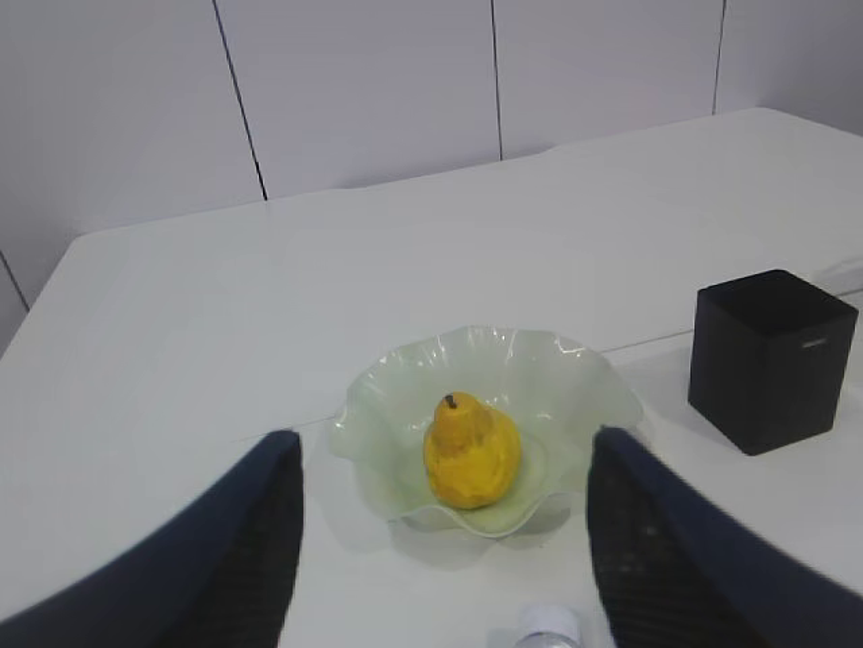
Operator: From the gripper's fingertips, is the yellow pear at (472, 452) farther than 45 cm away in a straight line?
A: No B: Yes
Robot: A
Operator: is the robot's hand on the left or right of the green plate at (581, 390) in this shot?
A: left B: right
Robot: A
